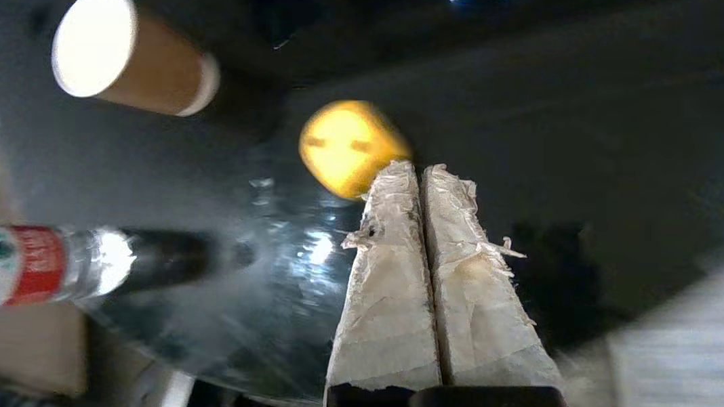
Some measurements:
Input: The spot at pixel (595, 60) is how far from the camera? Answer in centimetres. No need to be exact.
Output: 27 centimetres
Input: The spot at pixel (91, 159) is how far from the camera? Answer in centimetres. No need to be exact.
Output: 46 centimetres
Input: The spot at pixel (675, 118) is how far from the camera? Answer in centimetres. No need to be exact.
Output: 25 centimetres
Input: The spot at pixel (263, 231) is how far from the camera? Answer in centimetres. No need to be exact.
Output: 36 centimetres
Input: The spot at pixel (552, 3) is how far from the camera? Answer in centimetres. No need to be exact.
Output: 29 centimetres
